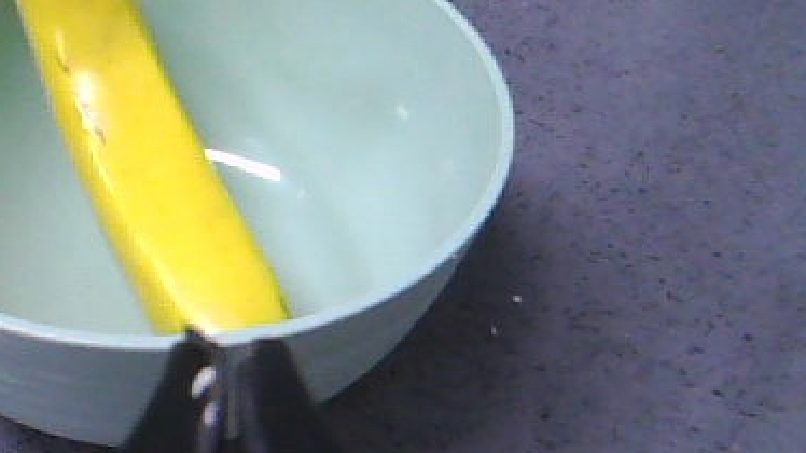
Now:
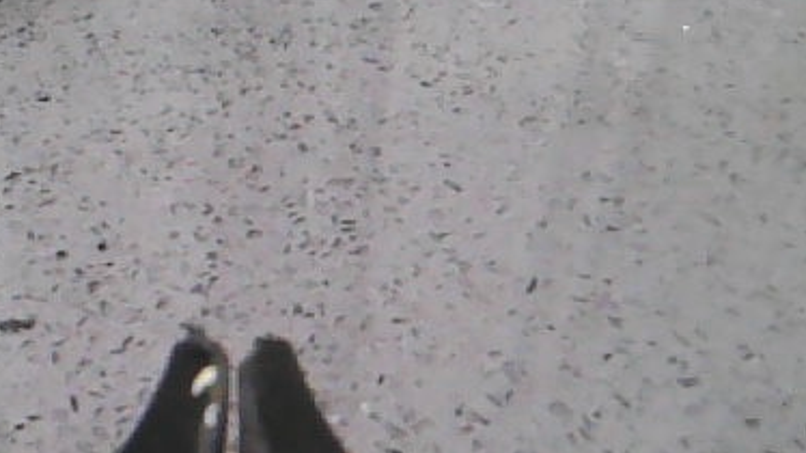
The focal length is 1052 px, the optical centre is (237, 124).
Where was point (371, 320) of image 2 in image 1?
out of view
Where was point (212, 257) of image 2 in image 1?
out of view
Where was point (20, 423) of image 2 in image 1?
out of view
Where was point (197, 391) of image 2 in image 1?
on the gripper
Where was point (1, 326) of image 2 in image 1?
out of view
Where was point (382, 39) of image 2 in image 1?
out of view
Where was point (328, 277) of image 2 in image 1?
out of view
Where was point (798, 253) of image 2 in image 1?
out of view
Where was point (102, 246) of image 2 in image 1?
out of view
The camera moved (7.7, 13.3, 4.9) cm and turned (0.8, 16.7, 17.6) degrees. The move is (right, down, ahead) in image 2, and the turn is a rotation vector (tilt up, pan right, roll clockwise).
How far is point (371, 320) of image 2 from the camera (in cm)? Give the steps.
In image 1: out of view, so can't triangulate
Estimated depth ≈ 17.6 cm
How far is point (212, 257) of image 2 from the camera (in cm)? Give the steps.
In image 1: out of view, so can't triangulate
Estimated depth ≈ 18.8 cm
